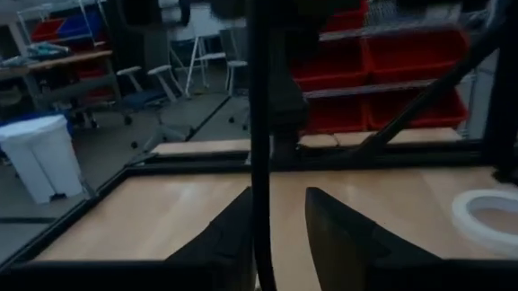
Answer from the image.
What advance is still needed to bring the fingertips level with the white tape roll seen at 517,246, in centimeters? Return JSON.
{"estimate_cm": 16.9}
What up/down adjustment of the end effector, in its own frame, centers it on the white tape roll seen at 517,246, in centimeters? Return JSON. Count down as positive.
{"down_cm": 15.4}
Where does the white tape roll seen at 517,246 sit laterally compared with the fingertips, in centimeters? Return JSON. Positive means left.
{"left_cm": -28.0}
